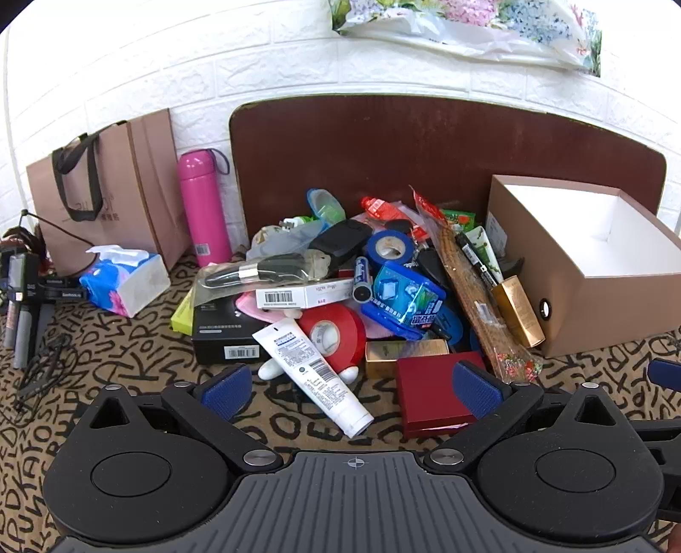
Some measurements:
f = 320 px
### So how far is the tissue pack @ (124, 281) from the pink bottle @ (202, 209)?
169 millimeters

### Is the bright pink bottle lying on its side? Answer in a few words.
No, it's standing upright.

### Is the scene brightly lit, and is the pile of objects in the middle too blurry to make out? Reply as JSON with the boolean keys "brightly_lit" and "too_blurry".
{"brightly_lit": true, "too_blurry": false}

### Which has the larger distance to the camera, the pink bottle @ (202, 209) or the spot at pixel (110, 354)?
the pink bottle @ (202, 209)

### How distant is the red box @ (430, 394) from the red tape roll @ (334, 336)?
105 millimeters

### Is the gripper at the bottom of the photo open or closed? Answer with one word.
Open

### Figure out whether the brown paper bag @ (107, 187) or the red box @ (430, 394) is nearer the camera.
the red box

